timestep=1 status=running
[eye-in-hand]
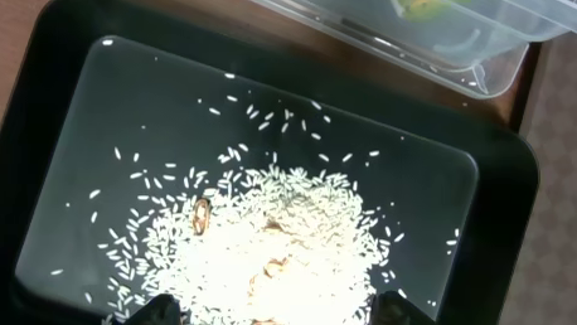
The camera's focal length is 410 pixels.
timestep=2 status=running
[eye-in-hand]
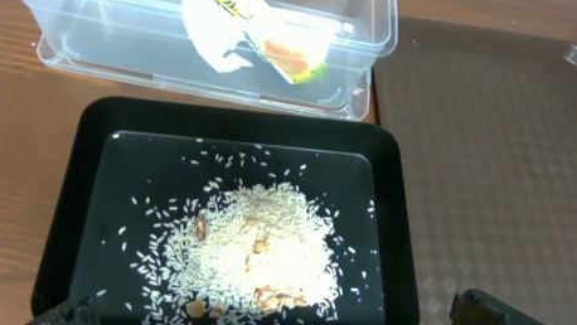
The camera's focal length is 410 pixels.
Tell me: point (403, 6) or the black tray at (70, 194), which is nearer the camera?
The black tray at (70, 194) sits closer.

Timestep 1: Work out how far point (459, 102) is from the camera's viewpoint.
Estimated at 26 centimetres.

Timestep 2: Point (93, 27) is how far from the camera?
I'd say 34 centimetres.

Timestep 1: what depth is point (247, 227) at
The camera is 24 centimetres from point (247, 227).

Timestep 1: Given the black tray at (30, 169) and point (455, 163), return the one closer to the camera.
Going with the black tray at (30, 169).

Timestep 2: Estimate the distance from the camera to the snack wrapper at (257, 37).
Maybe 33 centimetres.

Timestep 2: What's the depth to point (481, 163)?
Looks like 42 centimetres.

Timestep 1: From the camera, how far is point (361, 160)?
25 centimetres or so.

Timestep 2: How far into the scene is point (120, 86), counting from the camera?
39 centimetres.

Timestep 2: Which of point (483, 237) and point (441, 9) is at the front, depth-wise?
It looks like point (483, 237) is nearer.

